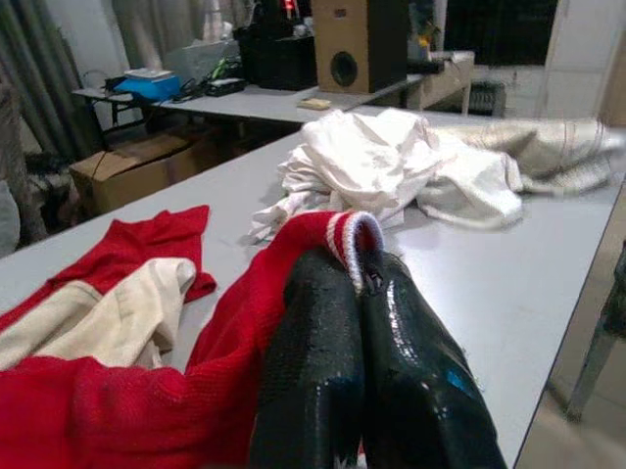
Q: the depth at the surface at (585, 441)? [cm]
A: About 87.6 cm from the camera.
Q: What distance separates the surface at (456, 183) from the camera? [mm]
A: Roughly 539 mm.
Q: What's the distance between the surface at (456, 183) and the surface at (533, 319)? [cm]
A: Around 22.2 cm, point to point.
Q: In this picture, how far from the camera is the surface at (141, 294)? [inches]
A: About 14.4 in from the camera.
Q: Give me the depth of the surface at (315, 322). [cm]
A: Depth: 6.2 cm.
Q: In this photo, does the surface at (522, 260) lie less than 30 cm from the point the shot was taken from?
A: No.
